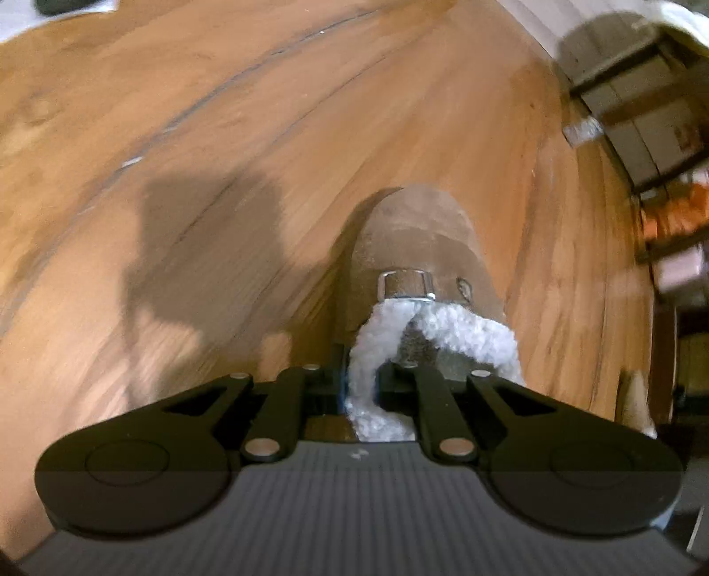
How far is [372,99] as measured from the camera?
272 millimetres

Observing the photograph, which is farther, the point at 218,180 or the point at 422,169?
the point at 422,169

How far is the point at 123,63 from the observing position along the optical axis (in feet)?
0.531

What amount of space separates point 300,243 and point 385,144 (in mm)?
127

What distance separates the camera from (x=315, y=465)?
5.8cm

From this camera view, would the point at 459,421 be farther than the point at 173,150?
No

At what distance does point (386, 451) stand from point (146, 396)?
0.139 metres

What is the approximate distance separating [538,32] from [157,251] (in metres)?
1.105

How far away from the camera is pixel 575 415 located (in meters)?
0.066

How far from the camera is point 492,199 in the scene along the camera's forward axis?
32.9 centimetres

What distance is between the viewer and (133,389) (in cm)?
13.6

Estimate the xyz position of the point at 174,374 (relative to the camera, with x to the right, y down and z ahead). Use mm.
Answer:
(-95, 45, 149)

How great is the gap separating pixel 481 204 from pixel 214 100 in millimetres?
261

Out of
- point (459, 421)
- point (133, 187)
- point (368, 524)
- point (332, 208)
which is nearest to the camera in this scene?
point (368, 524)

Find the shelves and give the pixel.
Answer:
(650, 106)

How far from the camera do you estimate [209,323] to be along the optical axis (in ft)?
0.543

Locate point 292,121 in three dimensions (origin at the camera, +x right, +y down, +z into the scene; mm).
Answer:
(-50, -123, 222)

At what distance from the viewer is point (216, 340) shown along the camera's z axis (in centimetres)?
16.5
